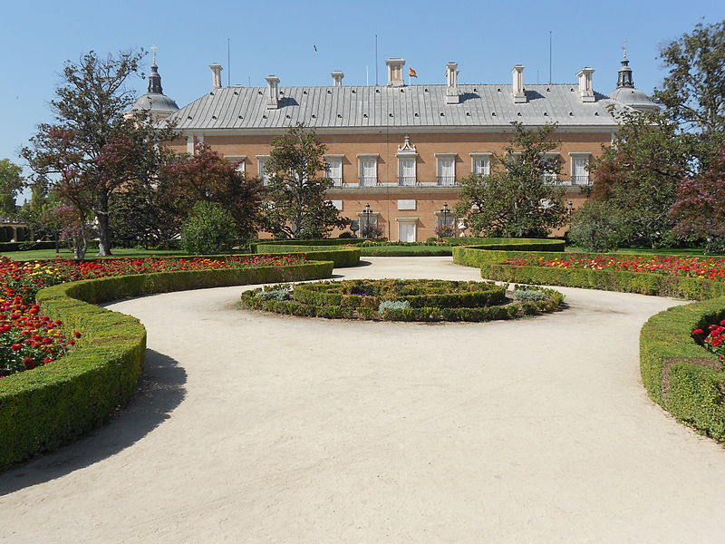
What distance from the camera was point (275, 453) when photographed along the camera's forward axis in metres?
4.11

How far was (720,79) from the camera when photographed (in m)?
27.6

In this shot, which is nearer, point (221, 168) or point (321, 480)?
point (321, 480)

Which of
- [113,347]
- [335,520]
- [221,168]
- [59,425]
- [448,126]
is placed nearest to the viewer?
[335,520]

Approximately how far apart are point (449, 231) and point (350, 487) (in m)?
38.2

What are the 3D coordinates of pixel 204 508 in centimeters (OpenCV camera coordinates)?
(-94, 140, 334)

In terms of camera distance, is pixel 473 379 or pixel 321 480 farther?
pixel 473 379

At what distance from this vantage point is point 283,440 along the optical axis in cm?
436

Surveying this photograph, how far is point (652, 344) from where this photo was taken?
18.1 ft

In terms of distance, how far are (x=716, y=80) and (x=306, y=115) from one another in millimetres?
27124

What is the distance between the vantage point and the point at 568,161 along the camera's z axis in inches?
1674

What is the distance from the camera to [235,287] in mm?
14148

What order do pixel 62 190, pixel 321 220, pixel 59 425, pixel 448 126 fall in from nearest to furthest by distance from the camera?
pixel 59 425, pixel 62 190, pixel 321 220, pixel 448 126

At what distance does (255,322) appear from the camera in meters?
9.21

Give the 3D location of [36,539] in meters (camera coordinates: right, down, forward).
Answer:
(-1.76, 1.44, 3.03)

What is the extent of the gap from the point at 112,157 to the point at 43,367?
2327 cm

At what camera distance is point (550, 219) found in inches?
1220

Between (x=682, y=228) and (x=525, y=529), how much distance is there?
22.7m

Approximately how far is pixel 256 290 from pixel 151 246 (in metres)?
23.4

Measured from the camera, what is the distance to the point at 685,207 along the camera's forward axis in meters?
23.1

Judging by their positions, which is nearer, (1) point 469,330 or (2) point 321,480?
(2) point 321,480

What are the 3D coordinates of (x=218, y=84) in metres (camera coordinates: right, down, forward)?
(-12.16, -15.84, 47.53)

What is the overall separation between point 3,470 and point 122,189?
114 feet
